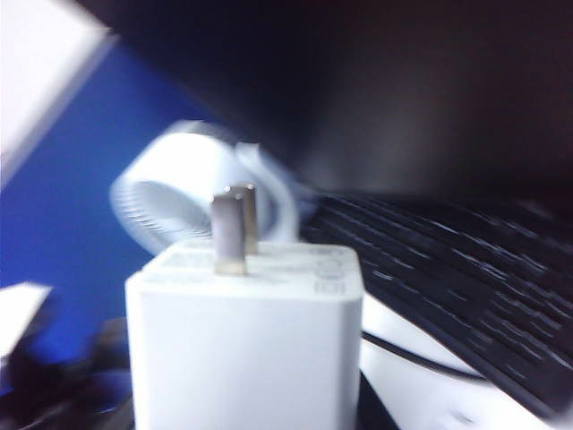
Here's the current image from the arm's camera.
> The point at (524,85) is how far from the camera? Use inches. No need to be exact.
About 7 inches.
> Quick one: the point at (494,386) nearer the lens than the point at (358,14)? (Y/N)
N.
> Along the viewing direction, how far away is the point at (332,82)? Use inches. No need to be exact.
About 9 inches.
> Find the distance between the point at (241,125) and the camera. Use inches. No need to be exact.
About 14 inches.
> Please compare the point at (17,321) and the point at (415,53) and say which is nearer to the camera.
The point at (415,53).
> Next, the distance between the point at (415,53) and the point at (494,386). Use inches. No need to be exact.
About 12 inches.
